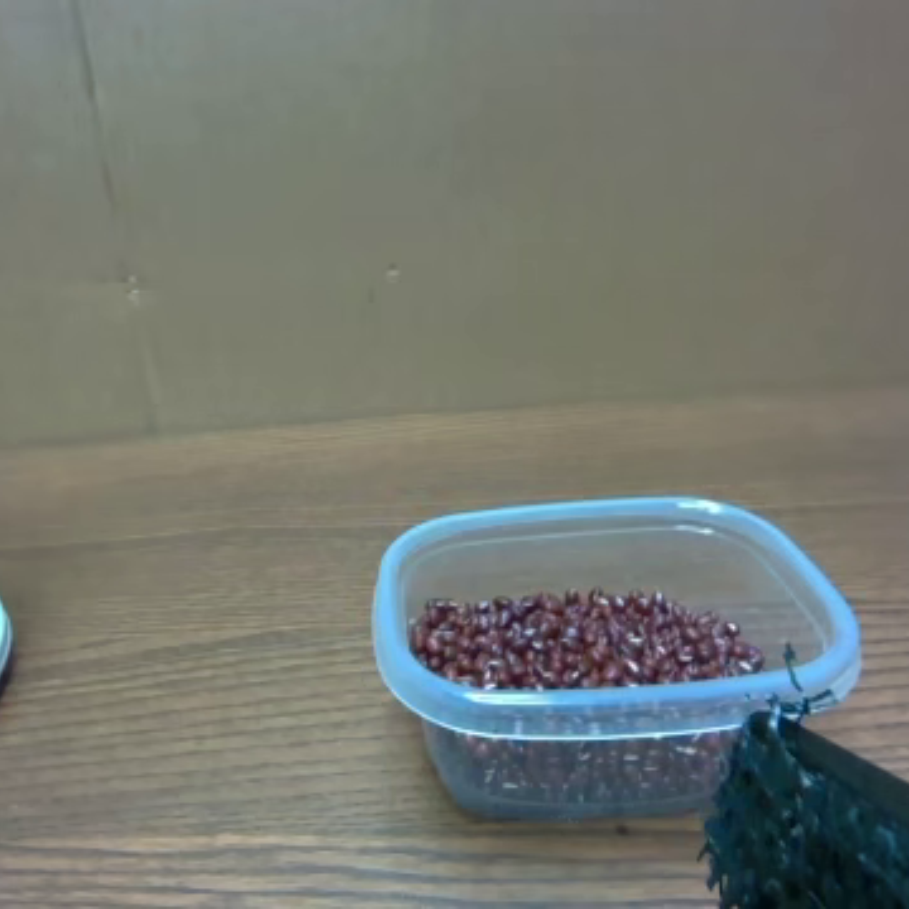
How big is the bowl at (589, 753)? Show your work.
Actual span ≈ 15.1 cm
Edges: (380, 669), (860, 646)
Span in the image = √((860 - 380)² + (669 - 646)²) = 481 px
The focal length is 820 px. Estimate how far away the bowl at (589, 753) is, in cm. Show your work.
Depth = focal length · actual span / span in the image = 820 · 15.1 / 481 = 25.7 cm
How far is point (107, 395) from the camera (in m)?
0.640
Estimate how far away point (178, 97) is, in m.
0.546
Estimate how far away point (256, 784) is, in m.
0.324
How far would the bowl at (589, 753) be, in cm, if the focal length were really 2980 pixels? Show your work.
Depth = focal length · actual span / span in the image = 2980 · 15.1 / 481 = 93.6 cm
